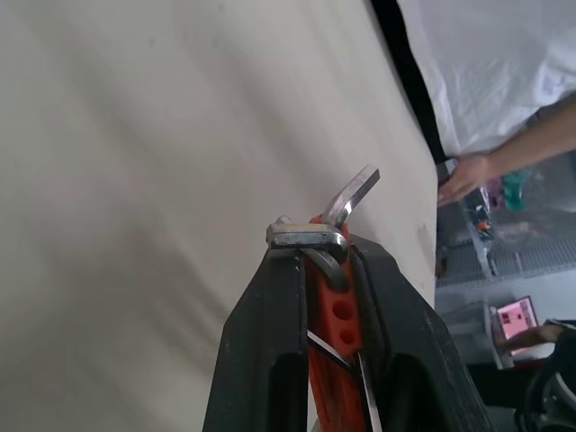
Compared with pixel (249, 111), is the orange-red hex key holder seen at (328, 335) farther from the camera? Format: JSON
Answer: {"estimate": false}
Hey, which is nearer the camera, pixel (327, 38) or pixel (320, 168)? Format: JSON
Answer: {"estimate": "pixel (320, 168)"}
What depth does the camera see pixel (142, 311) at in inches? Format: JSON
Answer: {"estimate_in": 3.8}
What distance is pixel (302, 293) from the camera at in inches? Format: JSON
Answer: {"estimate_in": 2.8}
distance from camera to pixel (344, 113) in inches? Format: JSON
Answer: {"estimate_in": 11.1}
